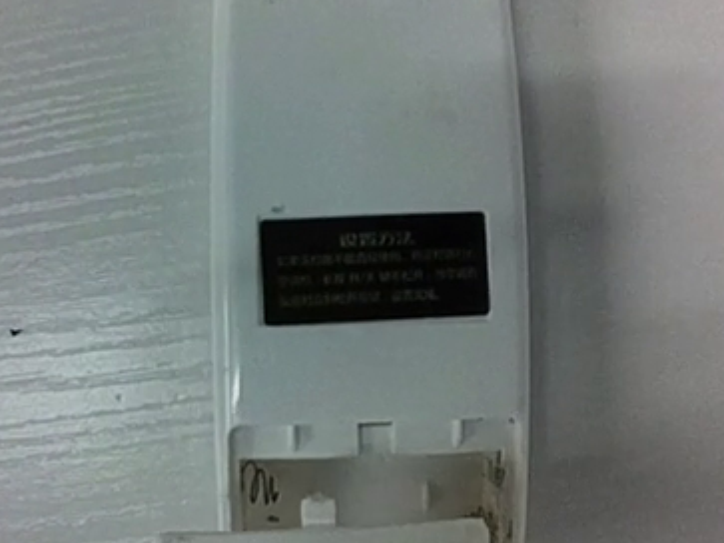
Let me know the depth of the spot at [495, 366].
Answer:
11.2 cm
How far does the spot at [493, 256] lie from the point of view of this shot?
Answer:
11.2 cm
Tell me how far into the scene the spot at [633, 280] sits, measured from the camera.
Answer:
13.3 cm
